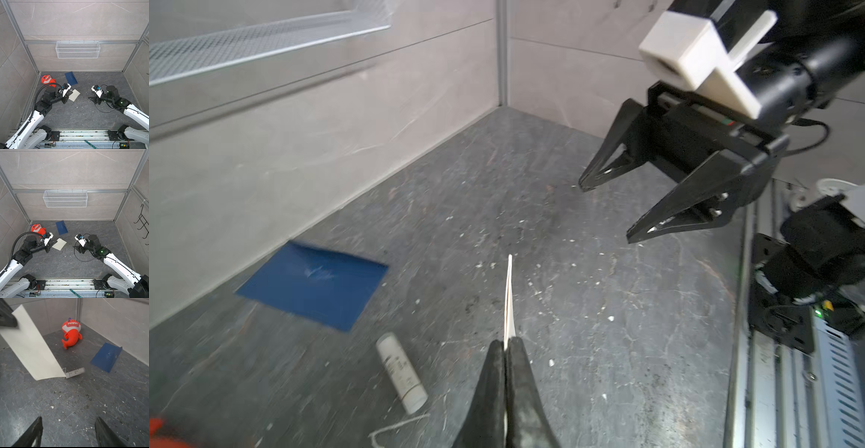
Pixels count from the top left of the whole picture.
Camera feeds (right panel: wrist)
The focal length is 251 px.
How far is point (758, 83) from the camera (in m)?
0.170
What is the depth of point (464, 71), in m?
0.723
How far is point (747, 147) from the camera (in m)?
0.155
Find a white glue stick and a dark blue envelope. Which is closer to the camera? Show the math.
White glue stick: at (403, 374), depth ~ 31.0 cm
Dark blue envelope: at (315, 284), depth ~ 41.7 cm
Comparison: 31.0 < 41.7
Closer: white glue stick
